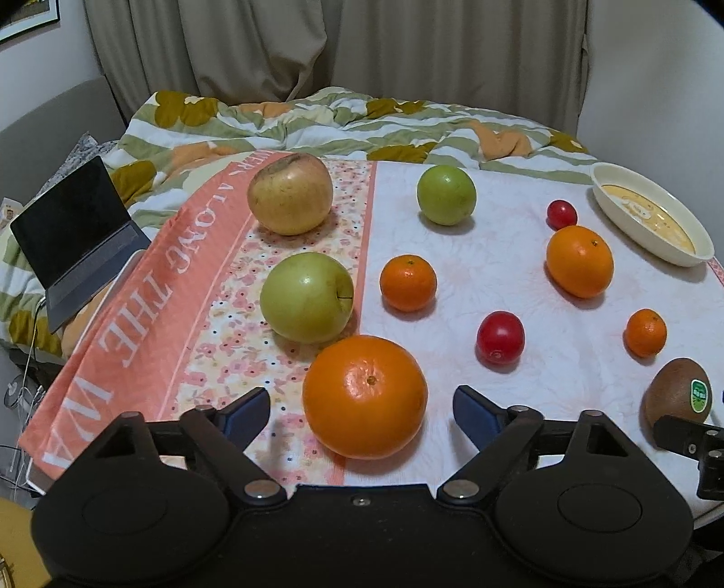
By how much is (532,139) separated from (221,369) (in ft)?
3.604

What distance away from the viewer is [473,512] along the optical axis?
5.5 centimetres

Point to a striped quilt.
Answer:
[316, 121]

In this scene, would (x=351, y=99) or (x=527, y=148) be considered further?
(x=351, y=99)

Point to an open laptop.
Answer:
(76, 235)

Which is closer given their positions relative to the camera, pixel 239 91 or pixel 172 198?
pixel 172 198

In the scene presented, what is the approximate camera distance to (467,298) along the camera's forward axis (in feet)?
0.760

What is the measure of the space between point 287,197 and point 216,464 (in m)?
0.214

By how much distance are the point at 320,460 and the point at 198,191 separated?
1.023ft

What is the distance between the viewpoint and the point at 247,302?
23.2 cm

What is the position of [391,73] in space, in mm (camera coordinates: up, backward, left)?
(1041, -1175, -123)

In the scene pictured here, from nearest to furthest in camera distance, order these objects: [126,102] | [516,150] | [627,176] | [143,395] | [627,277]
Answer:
[143,395] < [627,277] < [627,176] < [516,150] < [126,102]

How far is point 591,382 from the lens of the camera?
18.2 centimetres

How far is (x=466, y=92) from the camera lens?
119.9cm

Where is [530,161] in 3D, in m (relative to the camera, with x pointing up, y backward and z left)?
(0.439, -0.807, -0.478)

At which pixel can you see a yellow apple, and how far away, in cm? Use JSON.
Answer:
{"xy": [289, 192], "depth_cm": 24.0}

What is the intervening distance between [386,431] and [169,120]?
1.157 meters

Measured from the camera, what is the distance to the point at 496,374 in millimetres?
191

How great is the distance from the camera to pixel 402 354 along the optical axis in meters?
0.152

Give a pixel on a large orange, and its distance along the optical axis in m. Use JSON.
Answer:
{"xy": [364, 396], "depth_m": 0.137}

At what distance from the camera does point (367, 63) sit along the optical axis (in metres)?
1.128
